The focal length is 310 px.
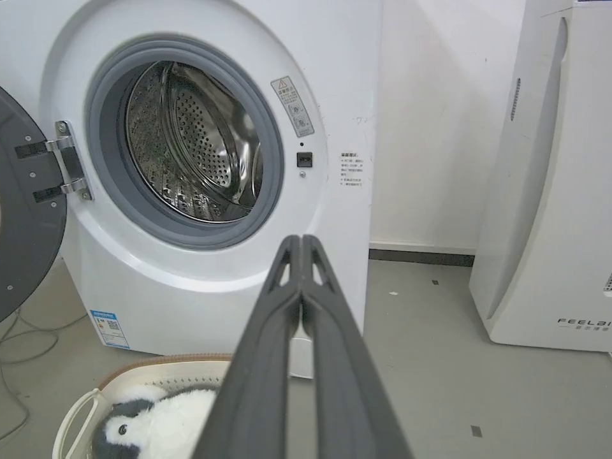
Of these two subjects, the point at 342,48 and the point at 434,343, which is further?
the point at 434,343

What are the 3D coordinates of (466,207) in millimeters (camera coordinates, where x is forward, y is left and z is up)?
(926, -468, 65)

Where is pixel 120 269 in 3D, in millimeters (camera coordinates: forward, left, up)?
(595, 363, -78)

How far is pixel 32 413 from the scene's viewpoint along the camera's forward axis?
0.609 metres

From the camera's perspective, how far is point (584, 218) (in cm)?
54.4

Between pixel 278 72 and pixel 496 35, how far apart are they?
64.0 centimetres

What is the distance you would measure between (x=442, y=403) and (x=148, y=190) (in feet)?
2.358

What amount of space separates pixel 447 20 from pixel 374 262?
702 mm

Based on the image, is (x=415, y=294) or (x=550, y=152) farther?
(x=415, y=294)

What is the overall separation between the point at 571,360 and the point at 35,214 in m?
1.091

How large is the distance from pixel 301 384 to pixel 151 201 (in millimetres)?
482

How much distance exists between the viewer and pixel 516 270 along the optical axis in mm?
641

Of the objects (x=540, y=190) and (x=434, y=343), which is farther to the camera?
(x=434, y=343)

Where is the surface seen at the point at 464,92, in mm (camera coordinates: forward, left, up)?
(796, -402, 350)

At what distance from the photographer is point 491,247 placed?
74.1 cm

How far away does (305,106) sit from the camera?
0.414m

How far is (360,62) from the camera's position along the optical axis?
1.200 feet

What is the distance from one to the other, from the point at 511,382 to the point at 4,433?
40.64 inches

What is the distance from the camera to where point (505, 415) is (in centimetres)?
59.0

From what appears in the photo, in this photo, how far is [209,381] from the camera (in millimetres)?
558

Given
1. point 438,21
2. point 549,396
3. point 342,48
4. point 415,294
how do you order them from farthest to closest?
point 415,294 → point 438,21 → point 549,396 → point 342,48

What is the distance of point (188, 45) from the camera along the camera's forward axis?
40.6 cm

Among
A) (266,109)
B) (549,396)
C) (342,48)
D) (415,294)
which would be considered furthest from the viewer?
(415,294)
